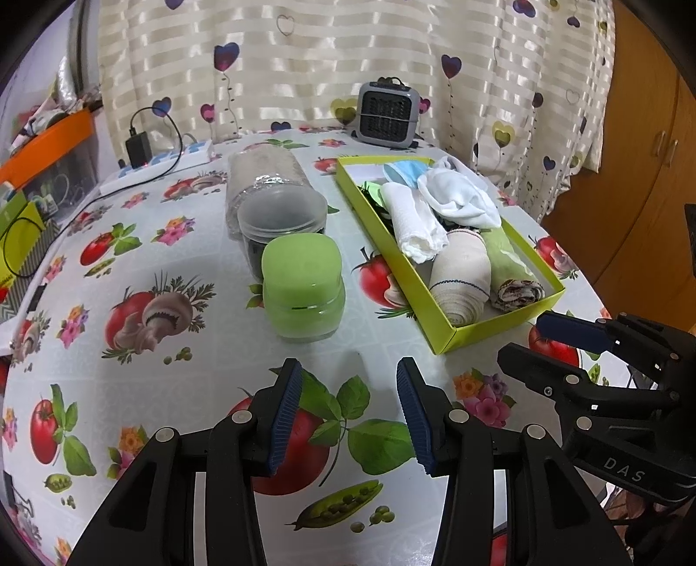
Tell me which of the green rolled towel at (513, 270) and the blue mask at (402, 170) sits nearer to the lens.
The green rolled towel, it seems.
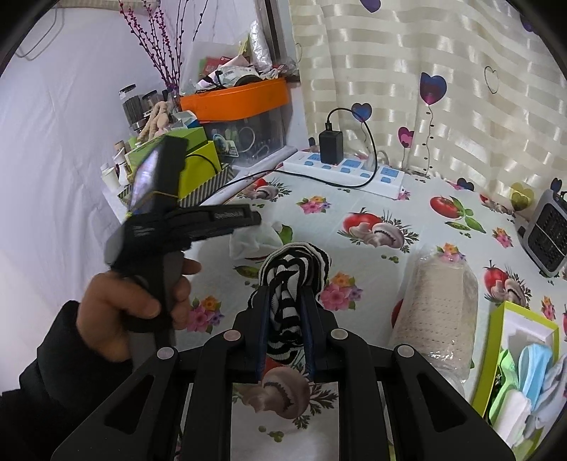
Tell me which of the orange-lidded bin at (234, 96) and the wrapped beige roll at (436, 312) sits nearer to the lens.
The wrapped beige roll, it seems.
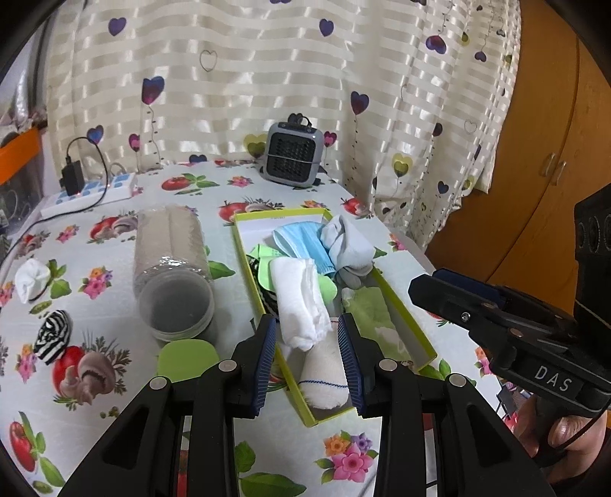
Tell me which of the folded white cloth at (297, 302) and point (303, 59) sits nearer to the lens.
The folded white cloth at (297, 302), it seems.
